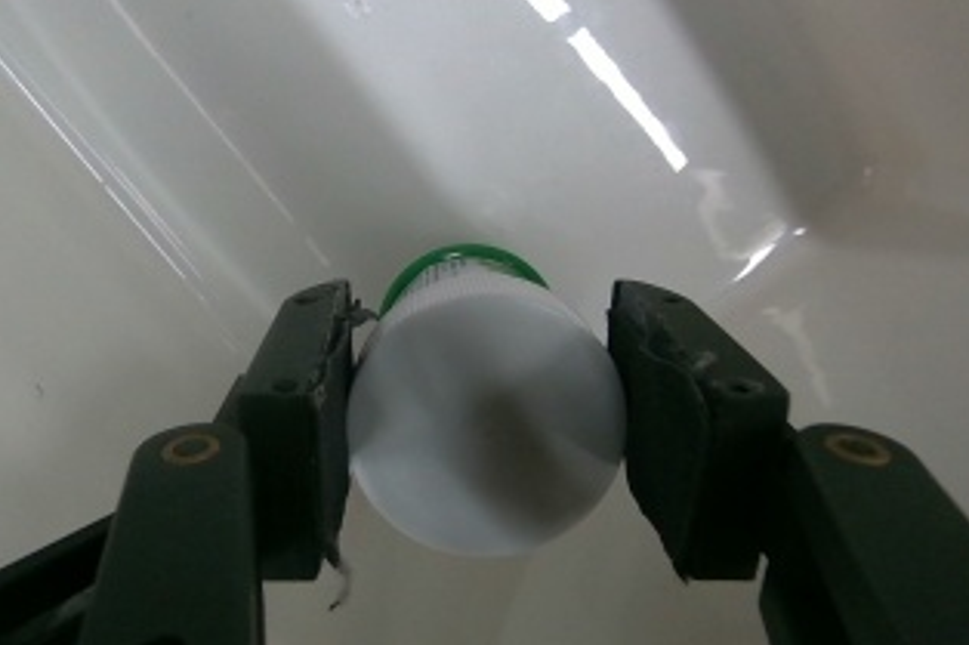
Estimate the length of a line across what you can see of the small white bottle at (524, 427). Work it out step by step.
Real size ≈ 3.7 cm
Opposite edges: (363, 358), (618, 468)
Size in the image = √((618 - 363)² + (468 - 358)²) = 278 px
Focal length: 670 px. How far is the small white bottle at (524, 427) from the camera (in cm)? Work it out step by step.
Depth = focal length · real size / size in the image = 670 · 3.7 / 278 = 8.9 cm
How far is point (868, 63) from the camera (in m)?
0.141
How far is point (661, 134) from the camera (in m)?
0.155
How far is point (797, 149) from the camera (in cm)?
15.5
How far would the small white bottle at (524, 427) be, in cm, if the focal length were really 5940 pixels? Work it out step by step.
Depth = focal length · real size / size in the image = 5940 · 3.7 / 278 = 79.1 cm
